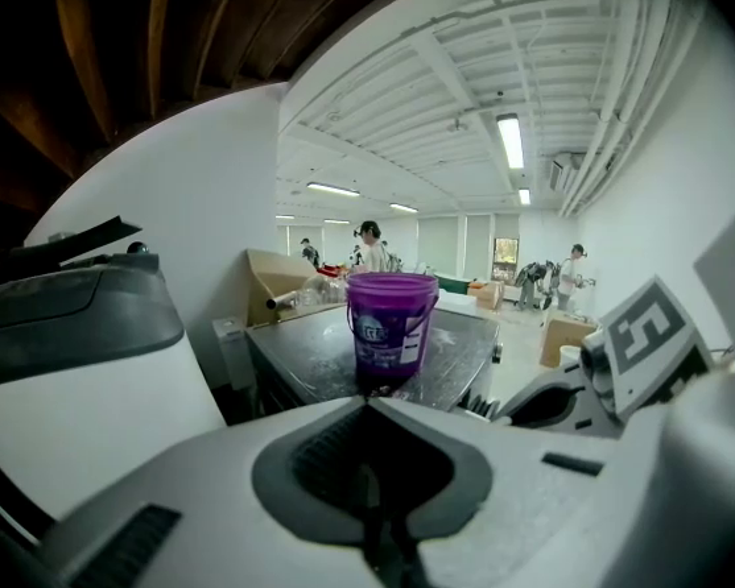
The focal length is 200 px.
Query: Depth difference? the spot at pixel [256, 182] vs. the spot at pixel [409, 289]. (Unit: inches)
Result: 37.5
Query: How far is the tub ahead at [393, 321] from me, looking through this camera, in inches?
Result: 11.6
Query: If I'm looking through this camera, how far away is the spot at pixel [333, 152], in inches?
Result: 90.2
